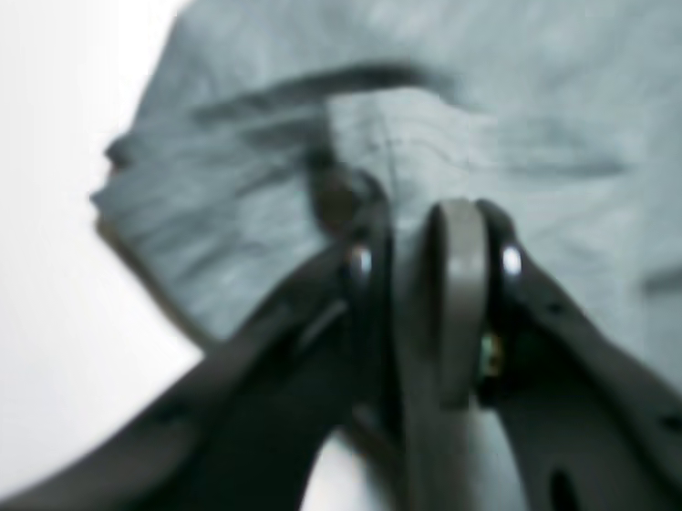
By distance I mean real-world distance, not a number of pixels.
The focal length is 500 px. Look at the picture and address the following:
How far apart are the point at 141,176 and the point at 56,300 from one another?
4.0 cm

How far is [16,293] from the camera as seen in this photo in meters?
0.14

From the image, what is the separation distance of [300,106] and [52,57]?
7.2 centimetres

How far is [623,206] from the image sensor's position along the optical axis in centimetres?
13.9

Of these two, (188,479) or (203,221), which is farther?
(203,221)

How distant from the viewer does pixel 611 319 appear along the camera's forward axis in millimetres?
131

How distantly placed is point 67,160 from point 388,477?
122 mm

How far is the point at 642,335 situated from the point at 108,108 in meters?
0.17

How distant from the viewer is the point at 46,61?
152 millimetres

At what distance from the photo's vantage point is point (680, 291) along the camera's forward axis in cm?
13.8

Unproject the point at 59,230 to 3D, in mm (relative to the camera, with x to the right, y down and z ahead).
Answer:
(-73, -6, 143)

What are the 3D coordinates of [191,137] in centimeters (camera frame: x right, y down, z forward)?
(-3.7, -3.0, 13.5)

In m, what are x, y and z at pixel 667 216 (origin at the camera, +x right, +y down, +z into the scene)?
(0.101, -0.012, 0.140)

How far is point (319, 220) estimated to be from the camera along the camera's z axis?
13.5cm

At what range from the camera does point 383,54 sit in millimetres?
142

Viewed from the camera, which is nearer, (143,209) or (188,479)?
(188,479)

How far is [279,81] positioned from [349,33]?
0.085 feet

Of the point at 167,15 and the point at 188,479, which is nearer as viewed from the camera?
the point at 188,479

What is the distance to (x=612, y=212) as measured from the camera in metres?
0.14

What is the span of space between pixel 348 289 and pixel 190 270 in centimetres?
5.6

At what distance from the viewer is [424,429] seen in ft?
0.39
